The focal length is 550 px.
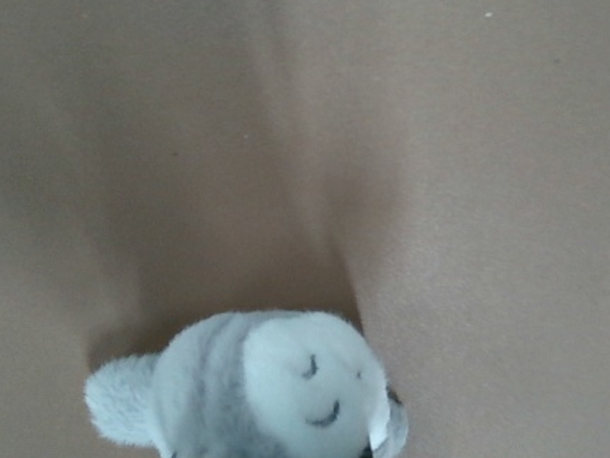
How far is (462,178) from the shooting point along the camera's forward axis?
0.17 meters

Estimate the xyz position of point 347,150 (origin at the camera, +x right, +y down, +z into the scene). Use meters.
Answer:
(0.013, -0.024, 0.168)

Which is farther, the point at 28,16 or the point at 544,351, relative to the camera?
the point at 544,351

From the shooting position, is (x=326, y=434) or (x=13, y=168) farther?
(x=13, y=168)

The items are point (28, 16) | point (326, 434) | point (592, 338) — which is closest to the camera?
point (326, 434)

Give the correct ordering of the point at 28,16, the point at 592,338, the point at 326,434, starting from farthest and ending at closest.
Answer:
the point at 592,338, the point at 28,16, the point at 326,434

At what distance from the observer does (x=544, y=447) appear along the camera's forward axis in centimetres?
19.9

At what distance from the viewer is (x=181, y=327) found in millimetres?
184

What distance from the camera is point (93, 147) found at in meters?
0.17

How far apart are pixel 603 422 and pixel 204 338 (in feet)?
0.51

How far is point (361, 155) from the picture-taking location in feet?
0.55

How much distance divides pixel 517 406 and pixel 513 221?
0.07 metres

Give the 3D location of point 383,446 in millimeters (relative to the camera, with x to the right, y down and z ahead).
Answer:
(25, 69, 169)

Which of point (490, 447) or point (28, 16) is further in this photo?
point (490, 447)

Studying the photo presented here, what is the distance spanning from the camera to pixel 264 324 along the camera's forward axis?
0.14m

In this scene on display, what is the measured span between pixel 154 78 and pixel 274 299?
0.254 feet

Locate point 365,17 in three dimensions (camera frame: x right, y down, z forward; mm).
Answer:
(17, -59, 158)

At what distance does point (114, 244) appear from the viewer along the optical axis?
0.18 metres

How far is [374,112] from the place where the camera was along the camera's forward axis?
165mm

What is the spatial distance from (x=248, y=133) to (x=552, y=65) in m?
0.09

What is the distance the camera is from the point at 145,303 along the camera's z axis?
18.2cm

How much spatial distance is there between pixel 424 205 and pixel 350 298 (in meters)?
0.04

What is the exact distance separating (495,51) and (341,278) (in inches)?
3.23
